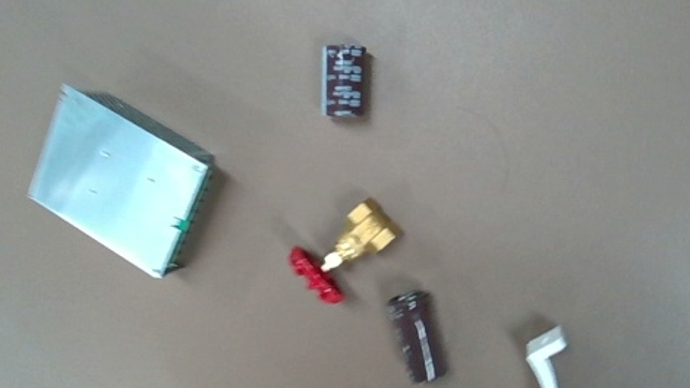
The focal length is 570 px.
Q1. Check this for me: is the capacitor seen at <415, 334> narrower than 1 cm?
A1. No.

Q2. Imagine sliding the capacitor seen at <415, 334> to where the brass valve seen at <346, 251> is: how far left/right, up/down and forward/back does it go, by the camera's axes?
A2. Left: 4.9 cm, up: 5.9 cm, back: 0.2 cm.

